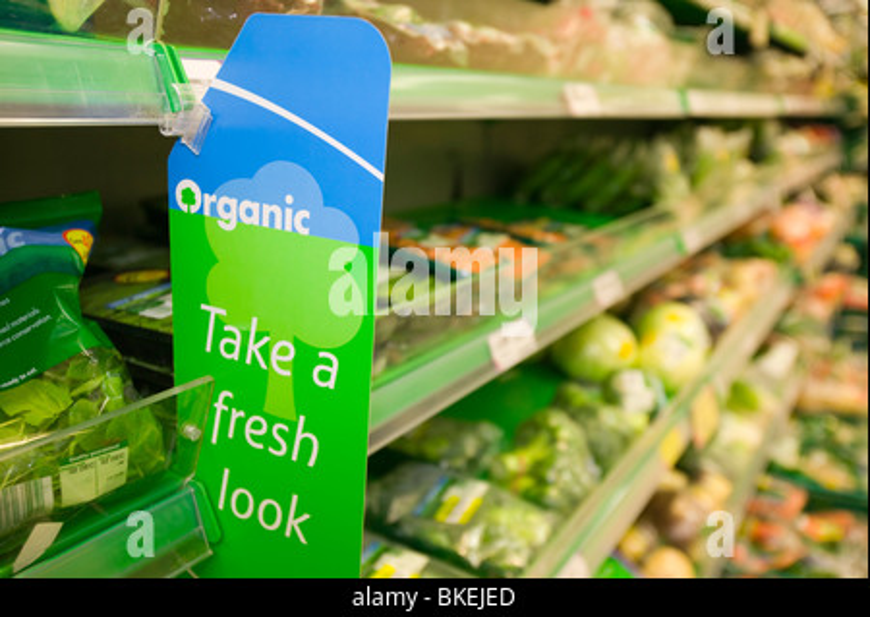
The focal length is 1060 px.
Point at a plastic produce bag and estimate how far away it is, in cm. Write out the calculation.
Position in the image: (459, 519)
Endpoints: (368, 490), (542, 544)
Size in the image = √((542 - 368)² + (544 - 490)²) = 182 px
True size ≈ 20.0 cm
Distance = focal length × true size / size in the image = 1060 × 20.0 / 182 = 116.5 cm
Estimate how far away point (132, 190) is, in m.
1.154
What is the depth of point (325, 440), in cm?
81.5
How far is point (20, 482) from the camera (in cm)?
76.3
